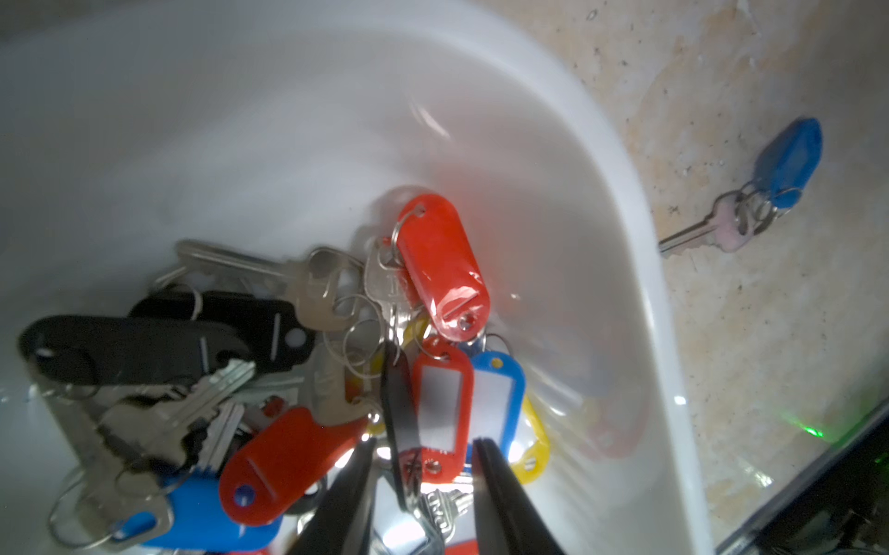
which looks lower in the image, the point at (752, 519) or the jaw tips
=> The point at (752, 519).
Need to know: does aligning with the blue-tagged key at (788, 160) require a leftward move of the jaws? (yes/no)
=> No.
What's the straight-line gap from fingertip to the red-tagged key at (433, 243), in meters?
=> 0.060
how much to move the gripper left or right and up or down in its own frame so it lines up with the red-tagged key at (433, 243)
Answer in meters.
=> left: 0.001, then up: 0.053
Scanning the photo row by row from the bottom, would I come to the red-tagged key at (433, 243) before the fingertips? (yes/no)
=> No.
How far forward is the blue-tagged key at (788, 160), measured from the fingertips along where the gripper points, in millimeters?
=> 89
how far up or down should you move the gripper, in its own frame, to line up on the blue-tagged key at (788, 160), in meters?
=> up: 0.069
